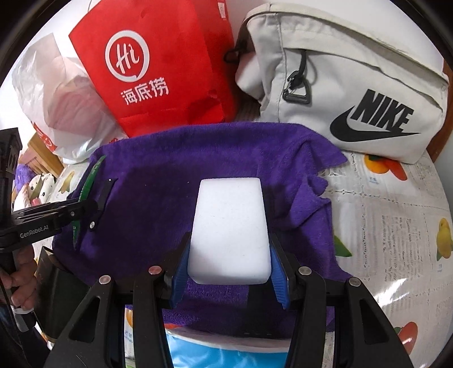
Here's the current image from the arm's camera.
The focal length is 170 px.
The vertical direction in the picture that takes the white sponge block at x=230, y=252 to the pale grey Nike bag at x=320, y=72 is up.
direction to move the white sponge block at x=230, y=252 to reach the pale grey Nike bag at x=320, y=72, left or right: right
